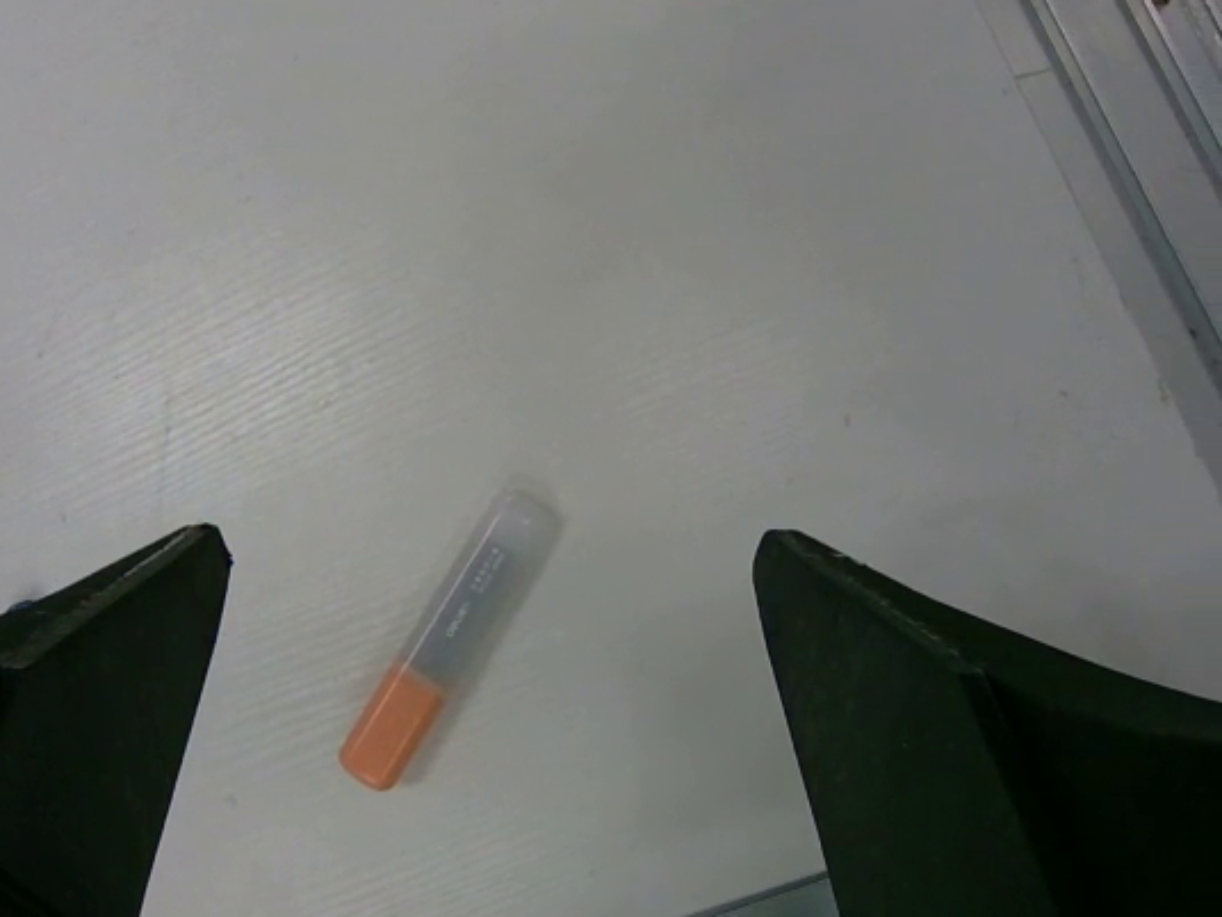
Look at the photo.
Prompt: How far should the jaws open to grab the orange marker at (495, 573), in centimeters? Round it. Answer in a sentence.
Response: The span of the orange marker at (495, 573) from edge to edge is 2 cm.

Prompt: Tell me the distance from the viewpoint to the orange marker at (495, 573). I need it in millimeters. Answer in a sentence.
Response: From the lens, the orange marker at (495, 573) is about 332 mm away.

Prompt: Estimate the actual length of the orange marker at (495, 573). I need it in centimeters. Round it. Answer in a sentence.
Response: The actual length of the orange marker at (495, 573) is close to 12 cm.

